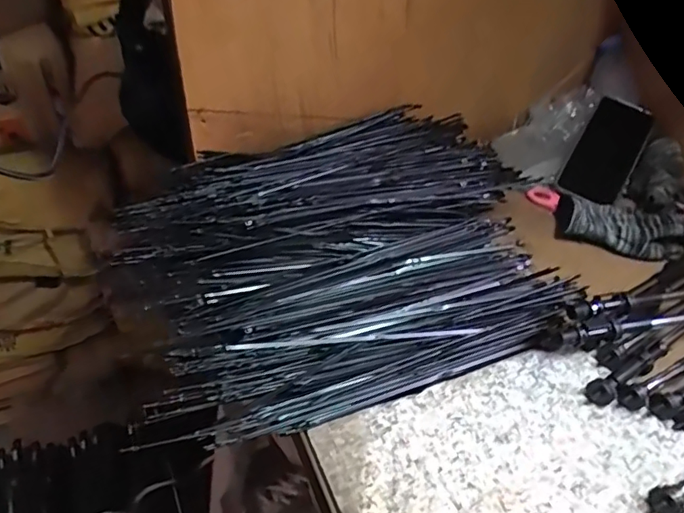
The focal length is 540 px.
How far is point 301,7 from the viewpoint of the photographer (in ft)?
1.857

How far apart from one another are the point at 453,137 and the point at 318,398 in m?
0.352

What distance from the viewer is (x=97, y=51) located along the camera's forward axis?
3.188 feet

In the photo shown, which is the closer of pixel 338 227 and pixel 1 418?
pixel 338 227

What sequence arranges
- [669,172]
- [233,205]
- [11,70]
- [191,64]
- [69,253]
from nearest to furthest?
[233,205] → [191,64] → [669,172] → [11,70] → [69,253]

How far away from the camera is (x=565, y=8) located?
0.695m

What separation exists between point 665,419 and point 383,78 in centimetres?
48.3

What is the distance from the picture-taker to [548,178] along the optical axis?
0.675m

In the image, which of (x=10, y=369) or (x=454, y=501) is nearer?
(x=454, y=501)

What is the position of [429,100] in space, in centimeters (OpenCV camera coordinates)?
(12.1, -21.5, 74.1)

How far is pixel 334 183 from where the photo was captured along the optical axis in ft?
1.743

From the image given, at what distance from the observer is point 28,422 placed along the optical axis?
130.9cm

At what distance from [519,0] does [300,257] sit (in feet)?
1.452

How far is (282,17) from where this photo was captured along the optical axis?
569 mm

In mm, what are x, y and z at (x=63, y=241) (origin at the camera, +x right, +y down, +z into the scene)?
(-565, -30, 1091)

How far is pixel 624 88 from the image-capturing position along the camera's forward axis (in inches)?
28.72

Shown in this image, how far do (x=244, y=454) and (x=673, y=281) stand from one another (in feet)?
1.998

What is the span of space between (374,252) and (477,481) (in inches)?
8.71

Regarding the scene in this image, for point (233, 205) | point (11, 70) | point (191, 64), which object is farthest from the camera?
point (11, 70)

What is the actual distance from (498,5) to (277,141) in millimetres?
320

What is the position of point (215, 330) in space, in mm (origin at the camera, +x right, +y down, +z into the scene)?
(-104, 61, 442)

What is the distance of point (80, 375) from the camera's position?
1.314 metres

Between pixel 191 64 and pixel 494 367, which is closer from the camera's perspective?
pixel 494 367
